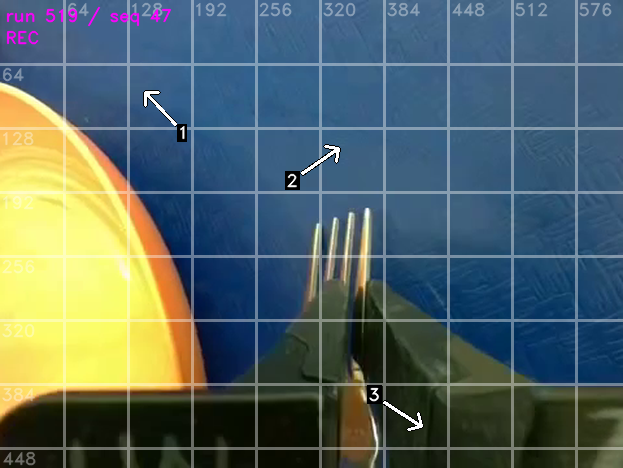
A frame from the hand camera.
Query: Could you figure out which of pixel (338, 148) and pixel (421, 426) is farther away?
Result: pixel (338, 148)
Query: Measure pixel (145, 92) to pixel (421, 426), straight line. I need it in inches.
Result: 6.2 inches
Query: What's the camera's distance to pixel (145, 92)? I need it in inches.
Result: 6.7 inches
